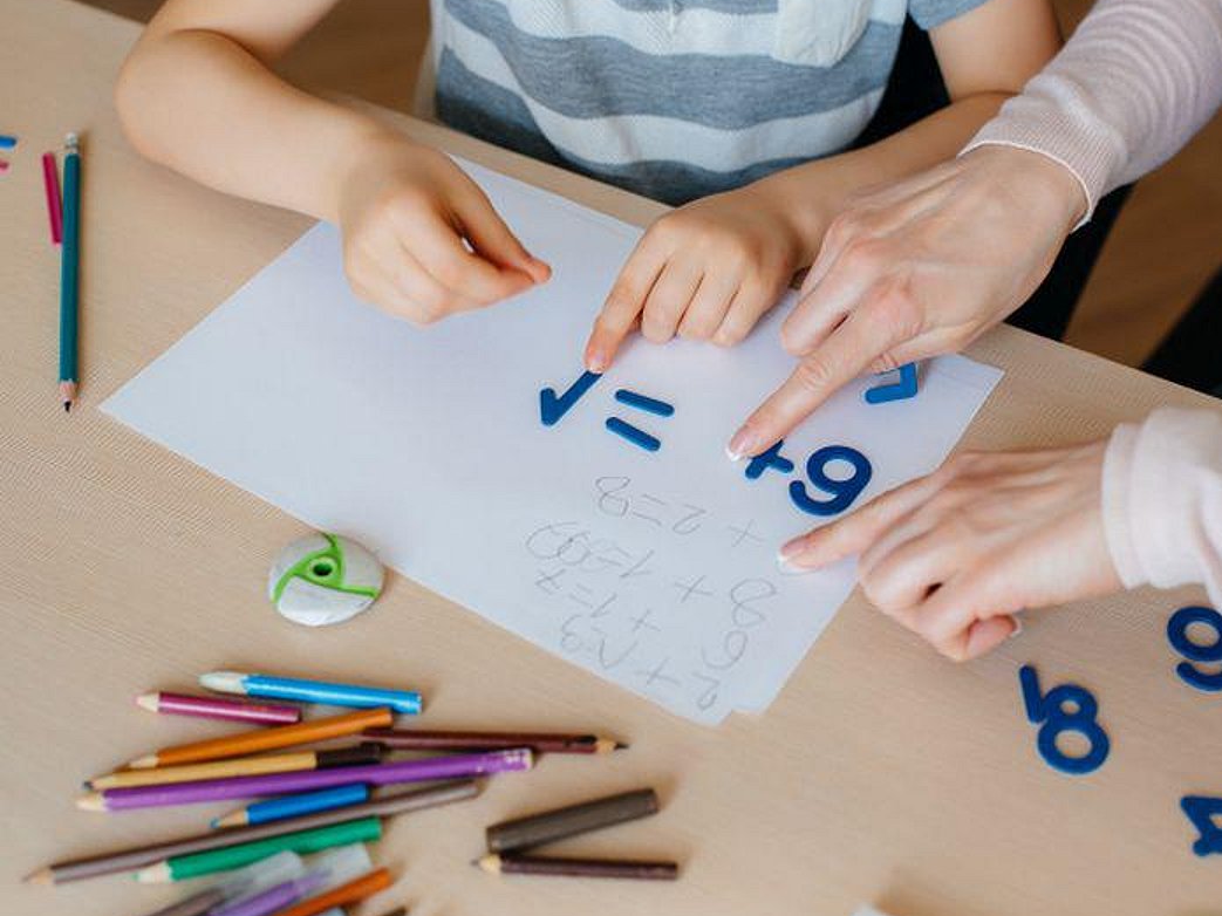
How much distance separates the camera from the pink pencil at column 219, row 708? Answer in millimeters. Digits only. 872
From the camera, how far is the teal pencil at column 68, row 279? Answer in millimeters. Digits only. 1037
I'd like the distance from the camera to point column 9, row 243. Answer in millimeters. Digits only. 1070
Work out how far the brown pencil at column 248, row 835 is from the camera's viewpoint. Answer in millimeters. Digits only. 835
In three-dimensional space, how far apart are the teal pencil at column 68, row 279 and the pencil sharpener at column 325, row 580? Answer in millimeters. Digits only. 223
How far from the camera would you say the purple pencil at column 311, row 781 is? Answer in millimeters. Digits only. 852
